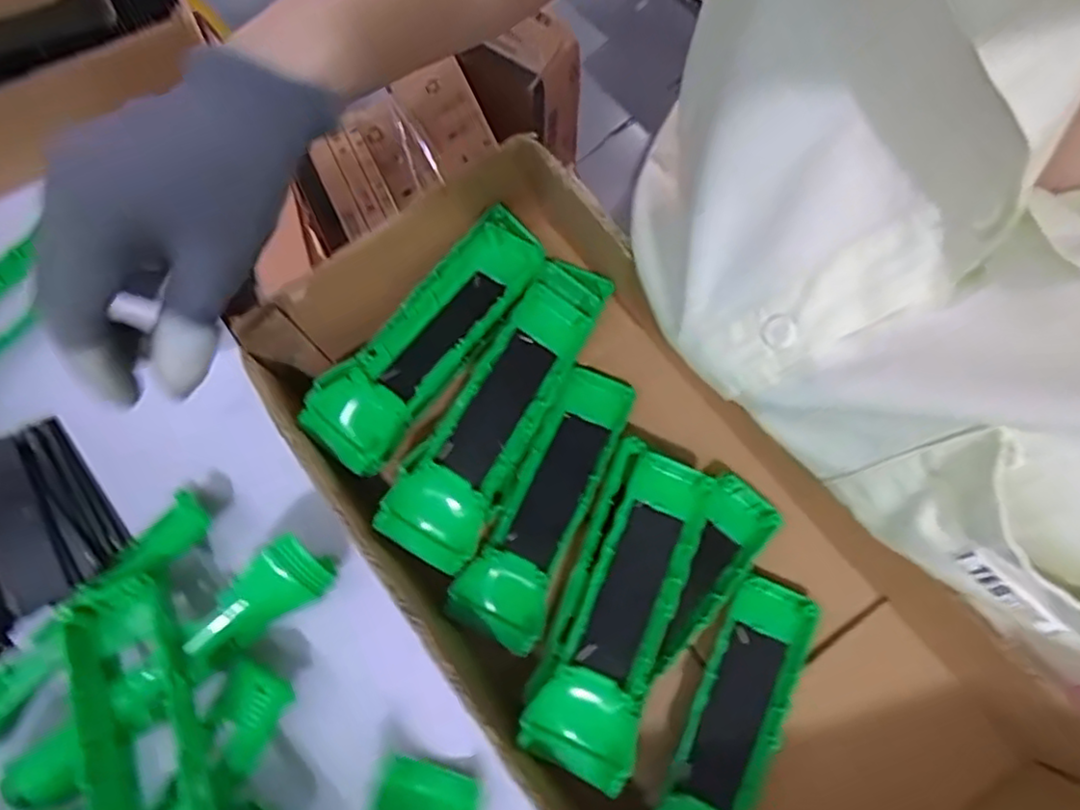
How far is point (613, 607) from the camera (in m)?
0.33
